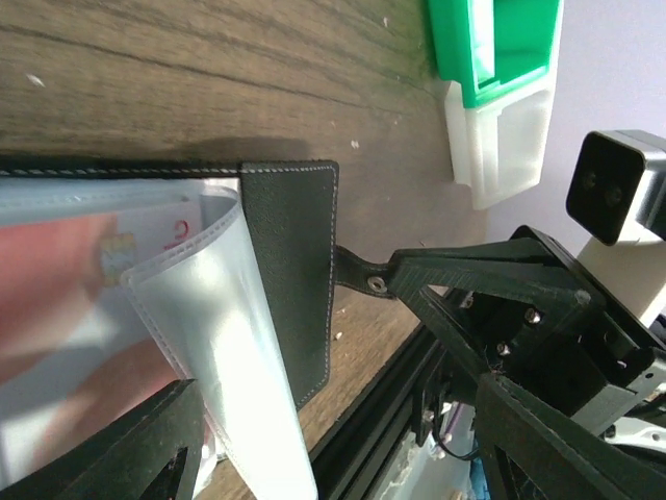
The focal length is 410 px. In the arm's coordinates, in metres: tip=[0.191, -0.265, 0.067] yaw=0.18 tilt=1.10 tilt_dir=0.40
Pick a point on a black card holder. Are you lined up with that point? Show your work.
Black card holder: pixel (289, 198)
Spot straight below the gripper: (228, 368)
Offset right in the image ~ 0.049 m
Offset up in the image ~ 0.041 m
Image right, in the arm's axes = (cos(yaw), sin(yaw)) = (cos(0.18), sin(0.18)) = (0.984, 0.179)
Image up, in the arm's axes = (-sin(yaw), cos(yaw)) = (-0.179, 0.984)
Move = offset right * image right + offset up * image up = 0.049 * (0.984, 0.179) + 0.041 * (-0.179, 0.984) = (0.041, 0.049) m
Goal = tip + move = (0.191, -0.265) + (0.041, 0.049) = (0.232, -0.216) m
Length of the move = sqrt(0.041**2 + 0.049**2) = 0.064 m
Lined up (within 0.02 m)? 0.064 >= 0.02, so no
